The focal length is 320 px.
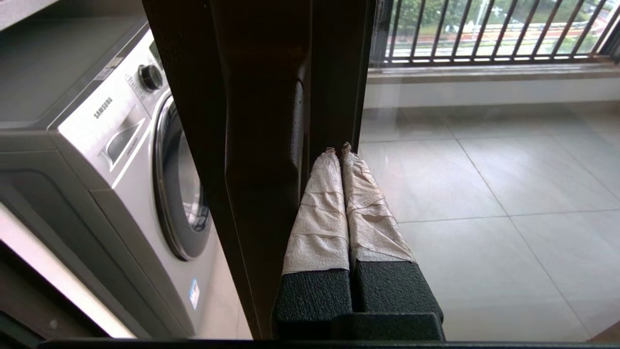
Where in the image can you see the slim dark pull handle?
(295, 135)

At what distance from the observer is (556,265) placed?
1.295 meters

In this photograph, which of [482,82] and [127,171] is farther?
[482,82]

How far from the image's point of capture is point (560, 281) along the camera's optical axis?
124.5 cm

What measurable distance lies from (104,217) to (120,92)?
0.835 feet

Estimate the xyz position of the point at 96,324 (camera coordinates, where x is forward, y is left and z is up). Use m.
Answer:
(0.497, 0.342, -0.229)

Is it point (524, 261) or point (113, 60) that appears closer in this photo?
point (113, 60)

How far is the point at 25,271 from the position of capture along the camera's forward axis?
0.378m

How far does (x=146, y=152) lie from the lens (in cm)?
71.3

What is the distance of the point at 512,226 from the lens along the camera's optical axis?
1.432 meters

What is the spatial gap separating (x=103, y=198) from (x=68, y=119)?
157 mm

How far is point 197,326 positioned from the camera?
1.042 meters

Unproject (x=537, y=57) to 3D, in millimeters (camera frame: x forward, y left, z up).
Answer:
(2042, -1475, 799)

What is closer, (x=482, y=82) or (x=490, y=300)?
(x=490, y=300)

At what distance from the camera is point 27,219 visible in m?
0.392

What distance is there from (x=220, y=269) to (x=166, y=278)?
50.0cm

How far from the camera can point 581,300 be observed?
119.1cm

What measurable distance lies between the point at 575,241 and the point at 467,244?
0.469m
